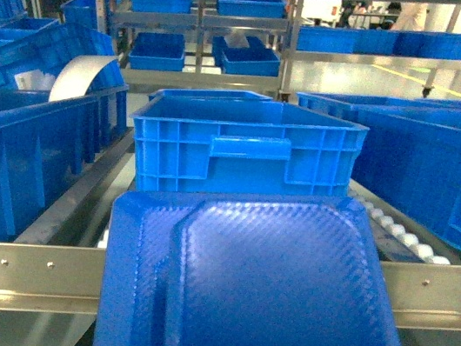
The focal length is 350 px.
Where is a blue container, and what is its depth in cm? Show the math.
Location: (210, 145)
Edges: (136, 143), (360, 149)
Span in the image = sqrt((360 - 136)^2 + (149 - 143)^2) = 224 px
Physical span: about 30.3 cm
Distance = focal length * physical span / span in the image = 350 * 30.3 / 224 = 47.3 cm
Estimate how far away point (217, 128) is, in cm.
45.1
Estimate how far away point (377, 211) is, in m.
0.648
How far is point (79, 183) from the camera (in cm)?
65.3
